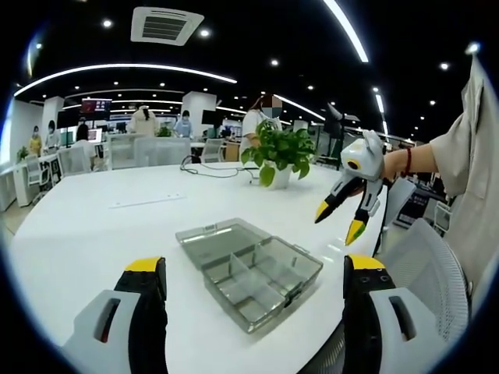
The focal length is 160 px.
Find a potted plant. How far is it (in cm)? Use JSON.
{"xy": [284, 152], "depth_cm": 70.5}
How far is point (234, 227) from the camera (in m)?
0.363
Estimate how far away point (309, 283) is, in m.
0.216
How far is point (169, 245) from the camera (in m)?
0.300
